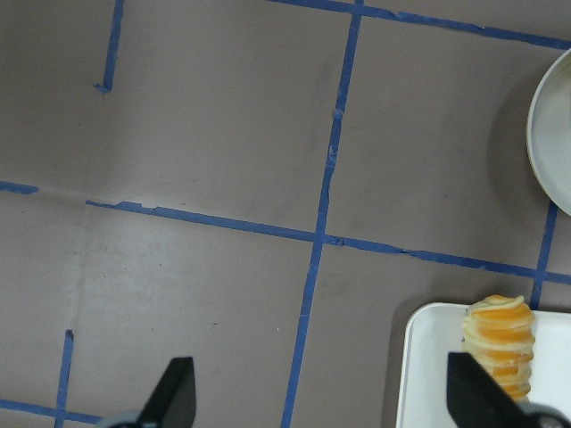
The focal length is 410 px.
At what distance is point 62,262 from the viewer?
444 mm

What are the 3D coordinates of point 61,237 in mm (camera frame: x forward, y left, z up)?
(442, 241, -25)

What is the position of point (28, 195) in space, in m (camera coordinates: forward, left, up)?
(0.440, 0.276, 0.019)

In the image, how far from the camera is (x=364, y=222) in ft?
1.44

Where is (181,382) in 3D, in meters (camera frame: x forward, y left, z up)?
(0.128, 0.033, -0.052)

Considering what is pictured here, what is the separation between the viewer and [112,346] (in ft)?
1.48

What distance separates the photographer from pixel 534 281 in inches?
17.37

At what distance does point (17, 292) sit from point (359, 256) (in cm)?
37.1

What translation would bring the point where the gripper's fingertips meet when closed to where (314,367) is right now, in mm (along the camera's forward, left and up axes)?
(289, -18, -109)

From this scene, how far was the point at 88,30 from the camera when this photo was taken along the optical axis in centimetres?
43.0

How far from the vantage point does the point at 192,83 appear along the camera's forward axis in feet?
1.42

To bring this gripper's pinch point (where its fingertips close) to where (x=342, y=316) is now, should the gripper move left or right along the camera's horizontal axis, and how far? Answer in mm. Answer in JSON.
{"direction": "right", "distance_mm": 47}

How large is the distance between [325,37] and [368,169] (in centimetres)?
14.4

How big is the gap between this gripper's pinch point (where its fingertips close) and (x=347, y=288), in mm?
289

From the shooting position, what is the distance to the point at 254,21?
427 mm

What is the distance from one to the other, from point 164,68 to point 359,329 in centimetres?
34.4

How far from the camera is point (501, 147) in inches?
17.04

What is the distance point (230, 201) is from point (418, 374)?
0.27 m

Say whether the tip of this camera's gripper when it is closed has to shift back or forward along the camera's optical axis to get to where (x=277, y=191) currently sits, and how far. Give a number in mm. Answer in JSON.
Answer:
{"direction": "forward", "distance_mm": 278}

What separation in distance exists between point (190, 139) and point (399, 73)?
8.95 inches

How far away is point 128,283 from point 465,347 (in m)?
0.36

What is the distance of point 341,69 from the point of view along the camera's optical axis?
0.43 meters
